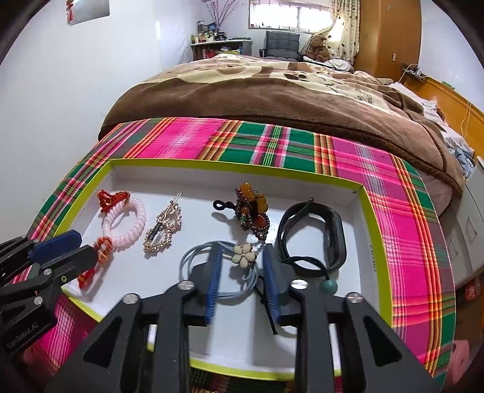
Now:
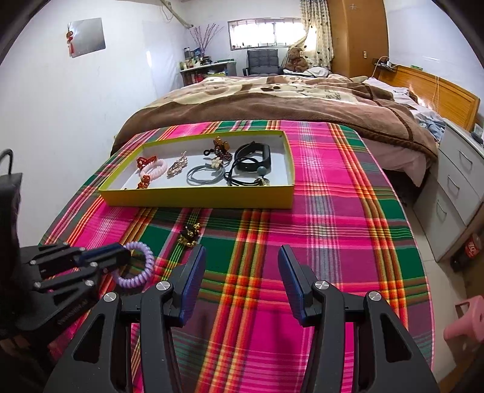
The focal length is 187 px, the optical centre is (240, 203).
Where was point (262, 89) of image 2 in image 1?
[285, 75]
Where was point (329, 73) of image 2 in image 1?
[351, 67]
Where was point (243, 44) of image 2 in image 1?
[263, 24]
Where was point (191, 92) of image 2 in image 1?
[200, 68]
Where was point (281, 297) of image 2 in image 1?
out of view
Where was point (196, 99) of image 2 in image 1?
[205, 78]
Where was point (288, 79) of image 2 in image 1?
[312, 67]
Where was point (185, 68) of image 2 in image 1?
[197, 42]
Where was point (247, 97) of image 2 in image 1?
[269, 83]
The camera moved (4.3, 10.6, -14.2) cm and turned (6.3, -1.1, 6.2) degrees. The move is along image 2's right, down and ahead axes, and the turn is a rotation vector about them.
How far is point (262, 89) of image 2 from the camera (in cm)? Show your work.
Same point in image 1: (285, 75)
Lens distortion: too large to triangulate
Depth: about 92.5 cm
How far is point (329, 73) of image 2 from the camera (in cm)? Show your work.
Same point in image 1: (351, 67)
Lens distortion: too large to triangulate
Depth: about 192.3 cm
